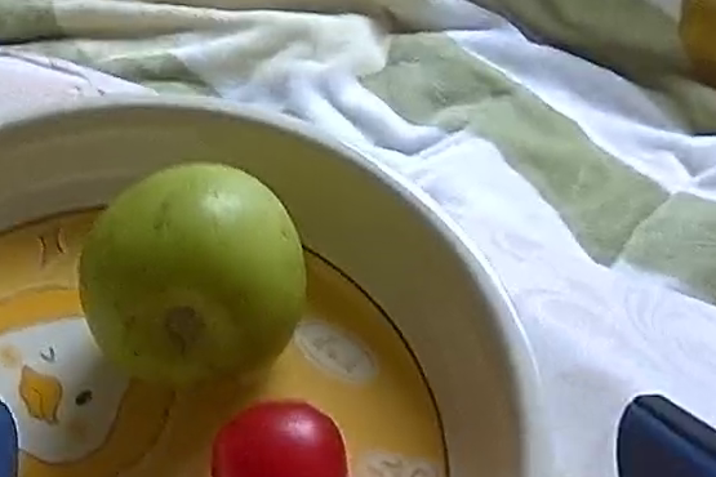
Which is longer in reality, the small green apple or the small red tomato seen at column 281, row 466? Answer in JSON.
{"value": "small green apple"}
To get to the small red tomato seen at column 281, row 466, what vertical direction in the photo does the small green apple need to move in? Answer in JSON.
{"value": "down"}
